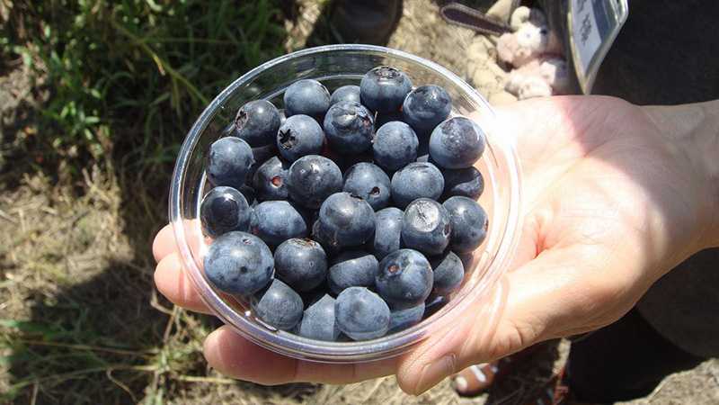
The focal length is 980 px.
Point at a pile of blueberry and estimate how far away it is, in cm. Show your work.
Pixel: (346, 206)
Opposite edges: (206, 265), (483, 147)
Apparent size = √((483 − 206)² + (265 − 147)²) = 301 px
True size ≈ 8.4 cm
Depth = focal length × true size ÷ apparent size = 980 × 8.4 ÷ 301 = 27.3 cm
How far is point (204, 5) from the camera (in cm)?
45.7
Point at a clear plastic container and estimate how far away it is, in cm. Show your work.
Pixel: (340, 75)
Opposite edges: (175, 166), (518, 226)
Apparent size = √((518 − 175)² + (226 − 166)²) = 348 px
True size ≈ 10.5 cm
Depth = focal length × true size ÷ apparent size = 980 × 10.5 ÷ 348 = 29.6 cm
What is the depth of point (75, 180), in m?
0.45
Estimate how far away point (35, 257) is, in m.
0.43
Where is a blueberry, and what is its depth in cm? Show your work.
Pixel: (238, 264)
Opposite edges: (205, 256), (271, 270)
Apparent size = √((271 − 205)² + (270 − 256)²) = 67 px
True size ≈ 1.8 cm
Depth = focal length × true size ÷ apparent size = 980 × 1.8 ÷ 67 = 26.3 cm
